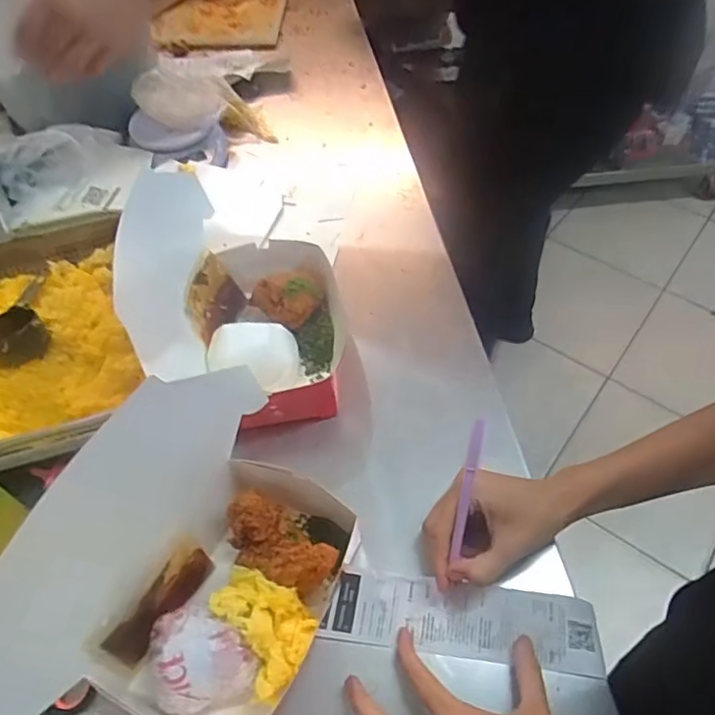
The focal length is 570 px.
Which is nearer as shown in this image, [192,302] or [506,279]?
[192,302]

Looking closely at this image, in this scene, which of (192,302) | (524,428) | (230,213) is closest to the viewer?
(192,302)

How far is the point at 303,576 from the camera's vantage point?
41.8 cm

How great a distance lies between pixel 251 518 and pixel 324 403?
0.427 ft

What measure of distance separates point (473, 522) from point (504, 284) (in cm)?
121.5

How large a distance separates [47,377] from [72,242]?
0.607 ft

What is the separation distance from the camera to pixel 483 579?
41.0cm

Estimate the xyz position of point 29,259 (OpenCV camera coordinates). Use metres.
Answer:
(-0.367, -0.109, 0.682)

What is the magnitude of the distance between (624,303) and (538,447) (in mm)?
565

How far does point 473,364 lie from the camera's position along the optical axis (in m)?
0.570

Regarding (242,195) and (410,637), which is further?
(242,195)

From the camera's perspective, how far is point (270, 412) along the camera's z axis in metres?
0.534

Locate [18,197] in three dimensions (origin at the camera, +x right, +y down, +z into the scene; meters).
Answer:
(-0.409, -0.192, 0.737)

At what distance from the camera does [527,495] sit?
43.5cm

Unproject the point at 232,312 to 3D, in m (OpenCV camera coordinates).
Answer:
(-0.129, -0.046, 0.610)

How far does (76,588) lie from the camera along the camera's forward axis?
373mm

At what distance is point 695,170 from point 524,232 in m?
0.678

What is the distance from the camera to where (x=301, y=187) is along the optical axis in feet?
2.486

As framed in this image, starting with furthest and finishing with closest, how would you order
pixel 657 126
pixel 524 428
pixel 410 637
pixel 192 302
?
pixel 657 126 → pixel 524 428 → pixel 192 302 → pixel 410 637

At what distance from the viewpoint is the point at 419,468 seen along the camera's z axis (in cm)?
51.6

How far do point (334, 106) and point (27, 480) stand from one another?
0.633 m

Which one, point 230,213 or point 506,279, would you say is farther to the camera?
point 506,279

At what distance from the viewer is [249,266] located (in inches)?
24.17
